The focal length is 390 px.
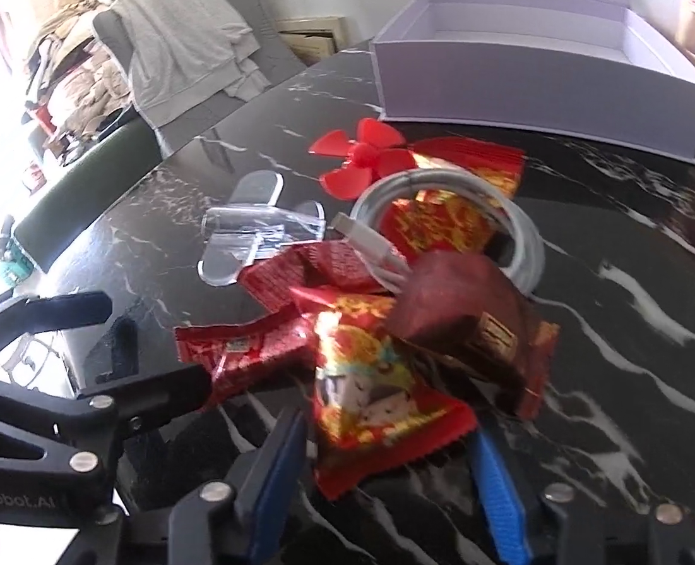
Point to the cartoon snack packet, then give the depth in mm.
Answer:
(375, 402), 107 mm

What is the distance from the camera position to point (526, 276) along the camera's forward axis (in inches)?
5.37

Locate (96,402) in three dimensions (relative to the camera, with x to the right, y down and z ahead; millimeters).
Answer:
(-78, 34, 97)

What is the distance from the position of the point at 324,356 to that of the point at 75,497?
0.266 feet

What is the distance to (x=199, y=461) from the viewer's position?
0.438ft

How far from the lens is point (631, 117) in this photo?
17.9 cm

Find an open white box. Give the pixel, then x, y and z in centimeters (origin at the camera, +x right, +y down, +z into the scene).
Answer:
(539, 73), at (10.9, -12.7, 18.6)

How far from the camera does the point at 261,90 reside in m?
0.876

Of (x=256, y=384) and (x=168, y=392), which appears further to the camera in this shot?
(x=256, y=384)

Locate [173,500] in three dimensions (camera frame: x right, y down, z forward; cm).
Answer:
(-7.1, 8.3, 12.5)

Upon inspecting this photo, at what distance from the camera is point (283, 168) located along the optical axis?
0.802ft

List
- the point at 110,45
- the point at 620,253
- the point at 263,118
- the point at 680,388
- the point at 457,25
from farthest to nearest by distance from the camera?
1. the point at 110,45
2. the point at 457,25
3. the point at 263,118
4. the point at 620,253
5. the point at 680,388

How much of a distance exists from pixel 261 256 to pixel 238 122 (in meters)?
0.196

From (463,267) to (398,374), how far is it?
0.041 meters

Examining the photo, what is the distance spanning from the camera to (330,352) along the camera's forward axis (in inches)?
4.39

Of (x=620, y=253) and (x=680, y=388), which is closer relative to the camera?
(x=680, y=388)

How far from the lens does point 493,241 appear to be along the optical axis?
0.157m

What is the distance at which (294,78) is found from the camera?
349 mm

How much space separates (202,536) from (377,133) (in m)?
0.187
